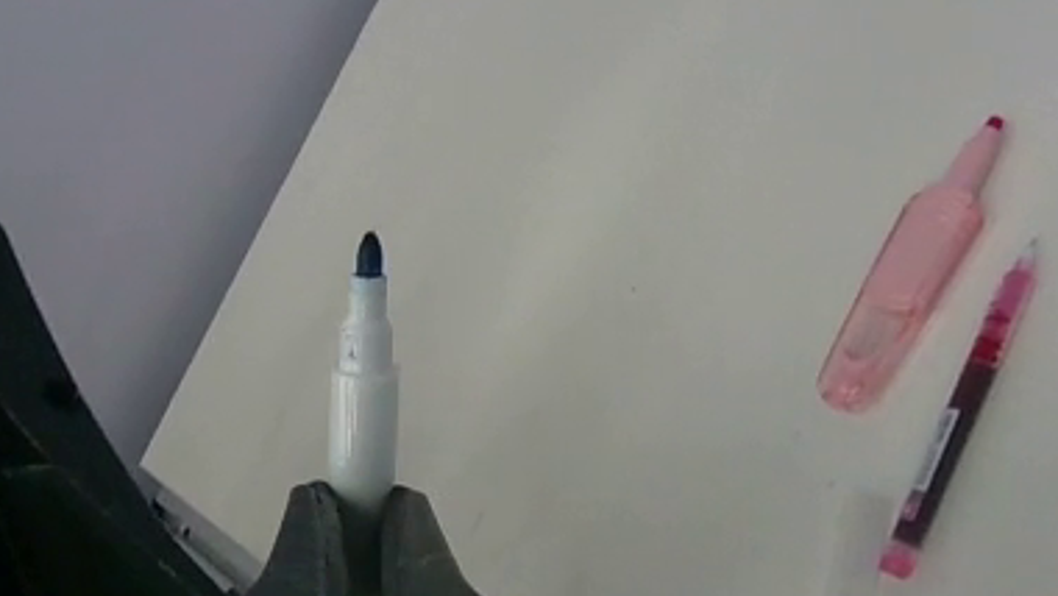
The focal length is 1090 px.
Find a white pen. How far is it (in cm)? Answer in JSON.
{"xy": [366, 385], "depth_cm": 13.7}
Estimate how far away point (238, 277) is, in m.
0.704
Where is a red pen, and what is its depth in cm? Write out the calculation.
Position in the image: (978, 371)
Edge pixels: (892, 576), (1035, 246)
Apparent size = √((1035 - 892)² + (576 - 246)²) = 360 px
True size ≈ 12.2 cm
Depth = focal length × true size / apparent size = 1090 × 12.2 / 360 = 36.9 cm
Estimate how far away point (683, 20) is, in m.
0.518
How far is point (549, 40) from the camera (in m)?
0.580
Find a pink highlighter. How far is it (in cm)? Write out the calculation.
Position in the image: (936, 226)
Edge pixels: (832, 406), (1001, 117)
Apparent size = √((1001 - 832)² + (406 - 117)²) = 335 px
True size ≈ 12.0 cm
Depth = focal length × true size / apparent size = 1090 × 12.0 / 335 = 39.0 cm
